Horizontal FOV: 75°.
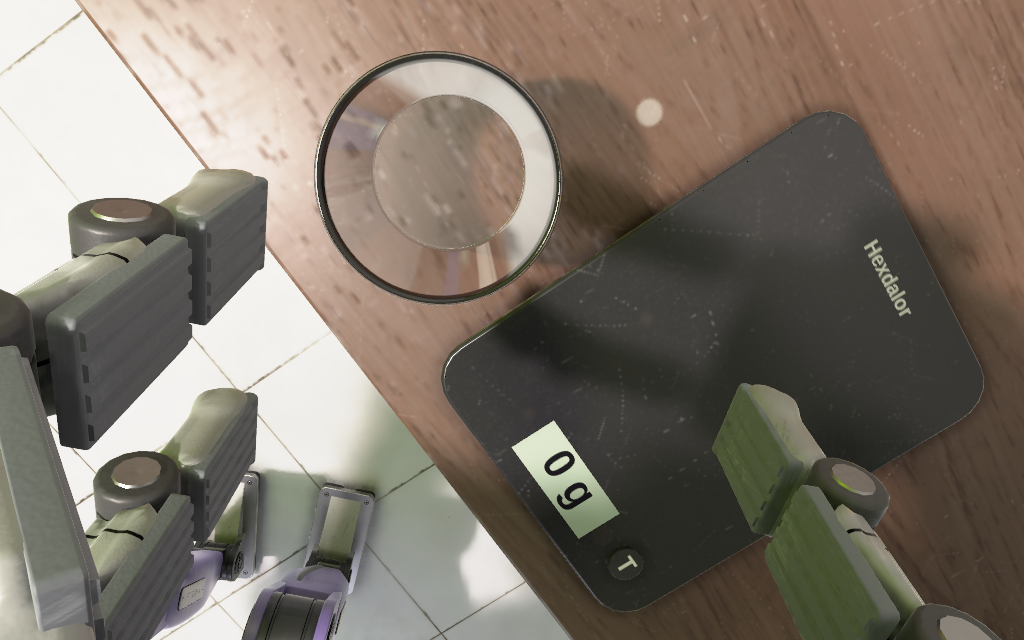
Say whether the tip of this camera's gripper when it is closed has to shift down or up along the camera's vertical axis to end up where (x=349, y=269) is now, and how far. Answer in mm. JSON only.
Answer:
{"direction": "up", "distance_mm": 40}

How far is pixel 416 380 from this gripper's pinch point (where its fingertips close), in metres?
0.179

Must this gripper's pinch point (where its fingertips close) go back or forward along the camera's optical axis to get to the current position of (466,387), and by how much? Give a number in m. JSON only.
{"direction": "forward", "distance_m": 0.156}

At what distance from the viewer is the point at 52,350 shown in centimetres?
8.1

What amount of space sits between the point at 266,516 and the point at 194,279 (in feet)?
4.015

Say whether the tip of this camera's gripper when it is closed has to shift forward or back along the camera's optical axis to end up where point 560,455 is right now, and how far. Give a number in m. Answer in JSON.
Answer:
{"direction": "forward", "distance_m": 0.167}

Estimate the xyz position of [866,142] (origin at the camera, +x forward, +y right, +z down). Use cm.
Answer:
(29.1, 15.4, -7.7)

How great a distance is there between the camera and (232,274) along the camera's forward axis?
12.9 cm

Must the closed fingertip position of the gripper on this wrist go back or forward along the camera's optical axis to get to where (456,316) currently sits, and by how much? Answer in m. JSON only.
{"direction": "forward", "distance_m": 0.166}

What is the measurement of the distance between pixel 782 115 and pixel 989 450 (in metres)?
0.212

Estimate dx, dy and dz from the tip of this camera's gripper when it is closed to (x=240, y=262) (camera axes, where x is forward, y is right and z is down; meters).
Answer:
(-0.023, -0.050, -0.028)

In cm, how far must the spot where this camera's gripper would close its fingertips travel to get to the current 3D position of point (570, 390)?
16.3

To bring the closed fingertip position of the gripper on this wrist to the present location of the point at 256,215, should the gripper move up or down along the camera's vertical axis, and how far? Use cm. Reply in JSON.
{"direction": "up", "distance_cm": 3.8}

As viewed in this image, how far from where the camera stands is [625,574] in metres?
0.336

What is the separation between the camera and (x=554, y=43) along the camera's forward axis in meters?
0.292

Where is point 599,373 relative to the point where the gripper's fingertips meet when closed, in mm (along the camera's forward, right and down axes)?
(158, 43, 8)

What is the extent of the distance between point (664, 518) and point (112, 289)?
29.4 centimetres

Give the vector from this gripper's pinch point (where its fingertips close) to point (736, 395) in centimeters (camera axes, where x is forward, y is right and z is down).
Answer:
(0.7, 5.6, 0.1)

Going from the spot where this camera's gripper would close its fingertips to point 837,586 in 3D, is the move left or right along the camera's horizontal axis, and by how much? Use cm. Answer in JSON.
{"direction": "right", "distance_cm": 5.8}

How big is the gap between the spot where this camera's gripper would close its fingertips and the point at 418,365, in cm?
17.7
